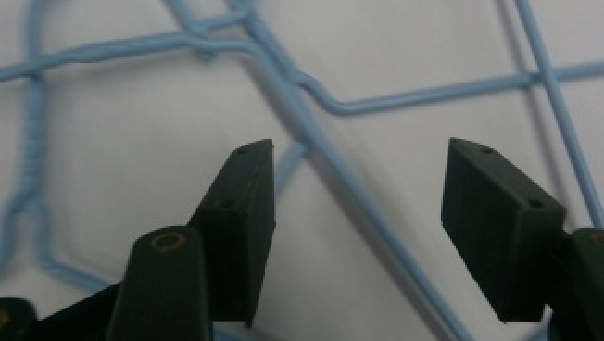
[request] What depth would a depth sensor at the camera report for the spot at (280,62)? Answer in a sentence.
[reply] From the viewpoint of this photo, the spot at (280,62) is 5.4 inches away.
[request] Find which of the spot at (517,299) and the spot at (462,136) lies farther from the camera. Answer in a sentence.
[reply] Of the spot at (517,299) and the spot at (462,136), the more remote from the camera is the spot at (462,136).
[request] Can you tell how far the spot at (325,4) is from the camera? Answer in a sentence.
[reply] Along the camera's viewing axis, the spot at (325,4) is 5.7 inches out.
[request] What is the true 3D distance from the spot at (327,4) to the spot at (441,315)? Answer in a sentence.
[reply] As the crow flies, the spot at (327,4) to the spot at (441,315) is 4.5 inches.
